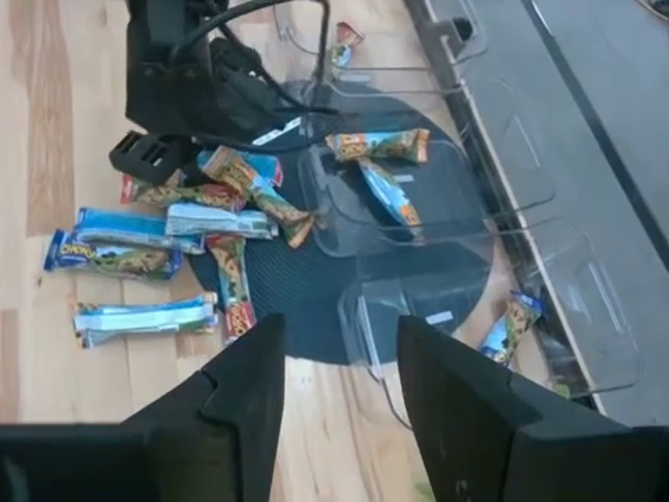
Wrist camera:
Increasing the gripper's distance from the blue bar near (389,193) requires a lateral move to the left.
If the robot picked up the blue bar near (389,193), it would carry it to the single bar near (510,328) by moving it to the right in the frame.
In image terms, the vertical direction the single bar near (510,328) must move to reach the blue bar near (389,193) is up.
